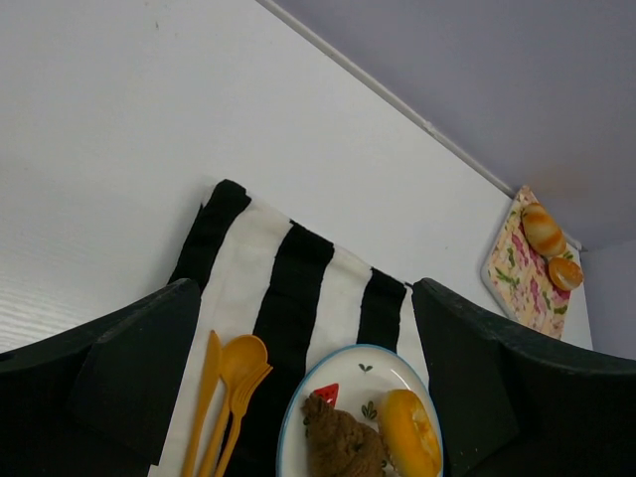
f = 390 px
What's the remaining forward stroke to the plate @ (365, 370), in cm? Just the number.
7.2

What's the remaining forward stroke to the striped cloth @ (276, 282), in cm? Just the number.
13.0

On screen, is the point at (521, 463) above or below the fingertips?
below

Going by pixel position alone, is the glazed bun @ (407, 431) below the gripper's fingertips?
yes

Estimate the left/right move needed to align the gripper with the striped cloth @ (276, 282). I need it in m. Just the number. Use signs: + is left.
0.037

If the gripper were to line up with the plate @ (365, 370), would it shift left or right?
right

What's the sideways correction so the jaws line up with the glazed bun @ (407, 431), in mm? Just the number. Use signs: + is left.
-83

